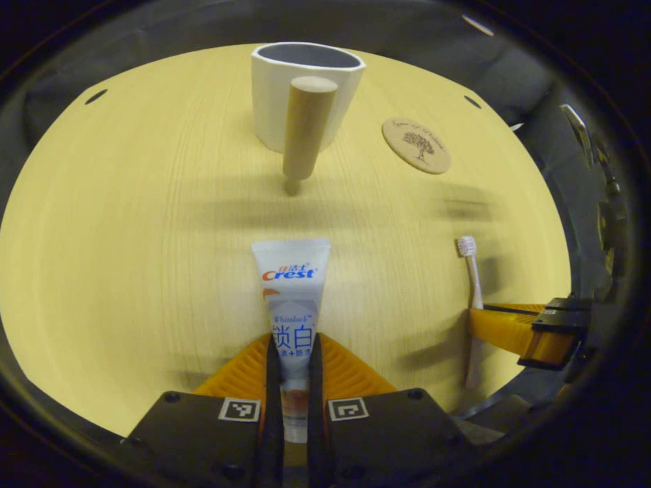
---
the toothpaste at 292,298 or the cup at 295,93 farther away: the toothpaste
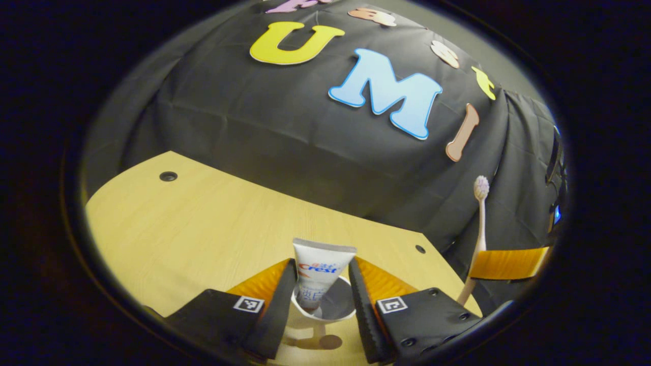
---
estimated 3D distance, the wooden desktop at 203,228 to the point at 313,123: 43.1 cm
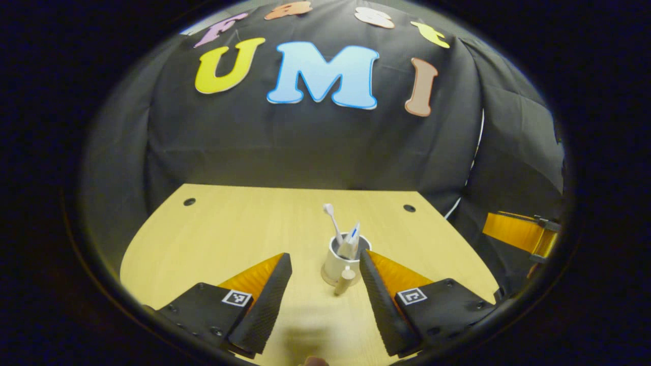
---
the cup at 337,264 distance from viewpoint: 25.1 cm
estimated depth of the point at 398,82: 47.2 cm
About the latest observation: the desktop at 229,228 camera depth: 37.9 cm
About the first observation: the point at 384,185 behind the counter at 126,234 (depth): 6.4 cm
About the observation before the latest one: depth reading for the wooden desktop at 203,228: 23.4 cm
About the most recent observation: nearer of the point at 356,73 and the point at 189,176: the point at 356,73
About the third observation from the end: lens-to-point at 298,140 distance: 10.3 cm
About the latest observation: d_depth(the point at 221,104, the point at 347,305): 27.0 cm
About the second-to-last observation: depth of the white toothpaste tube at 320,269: 10.3 cm
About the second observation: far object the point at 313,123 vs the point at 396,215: the point at 396,215
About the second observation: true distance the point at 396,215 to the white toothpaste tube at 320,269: 60.0 cm
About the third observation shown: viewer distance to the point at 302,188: 71.0 cm
